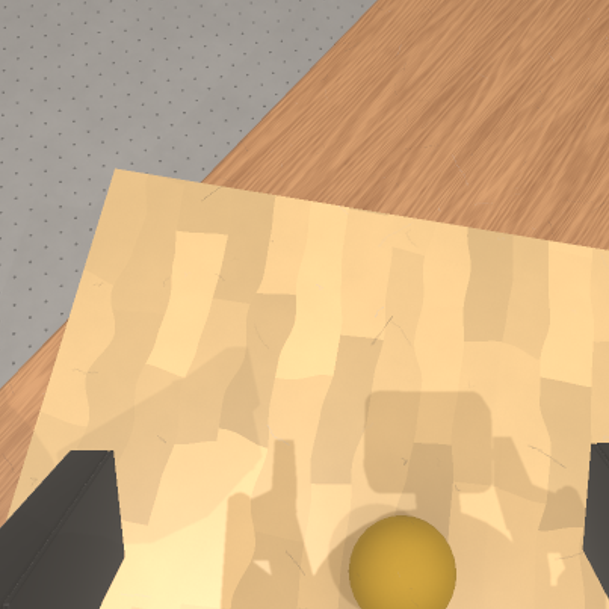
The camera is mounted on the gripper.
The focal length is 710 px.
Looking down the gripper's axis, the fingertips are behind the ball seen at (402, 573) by 13.2 centimeters.
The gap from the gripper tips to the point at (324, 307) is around 24.1 centimeters.
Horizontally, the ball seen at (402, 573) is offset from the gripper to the right.
